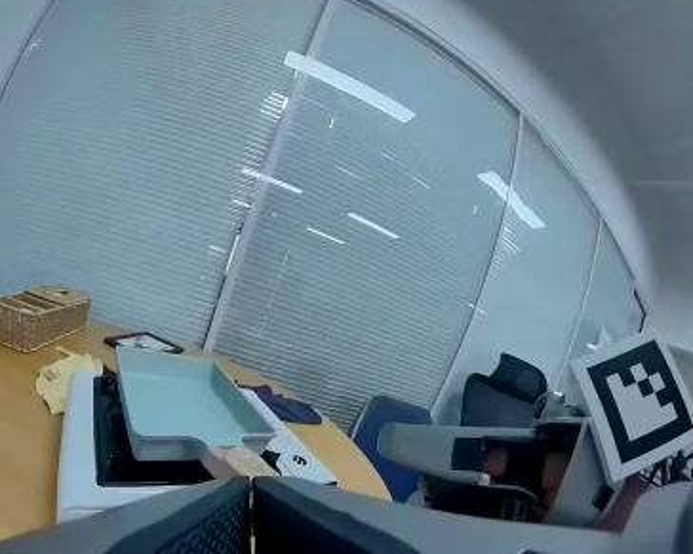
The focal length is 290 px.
(1) Need to know how much deeper the spot at (x=368, y=170) is than the spot at (x=457, y=444). Give it in cm. Roughly is fine.
Solution: 93
(2) Give me the direct distance from the spot at (x=219, y=315) to the pan at (x=181, y=395). Give it in cm. Roughly is fine.
Solution: 60
(3) Tell me: the spot at (x=368, y=469) or the pan at (x=181, y=395), which is nearer the camera?
Solution: pan at (x=181, y=395)
(4) Measure the spot at (x=383, y=383) to the spot at (x=368, y=170), straight line. Give it in cm. Roughly is fine.
Solution: 81
(5) how far away is the spot at (x=219, y=315) from the camera in this shot
Give it in cm. Roughly is fine.
Solution: 85
(6) Quick one: the spot at (x=84, y=263) or the spot at (x=383, y=383), which is farther out from the camera?
Solution: spot at (x=383, y=383)
